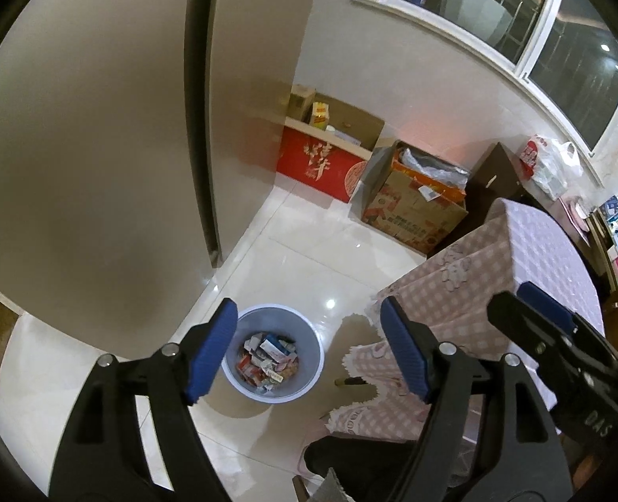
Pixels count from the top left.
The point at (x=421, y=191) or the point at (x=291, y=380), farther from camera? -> The point at (x=421, y=191) is further.
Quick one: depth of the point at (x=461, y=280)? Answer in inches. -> Roughly 12.5 inches.
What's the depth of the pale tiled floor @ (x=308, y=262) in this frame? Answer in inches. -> It's about 37.9 inches away.
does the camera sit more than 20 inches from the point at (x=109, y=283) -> no
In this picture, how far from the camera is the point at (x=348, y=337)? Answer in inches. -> Close to 32.9 inches.
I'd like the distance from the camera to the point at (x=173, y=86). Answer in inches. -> Its depth is about 10.1 inches.
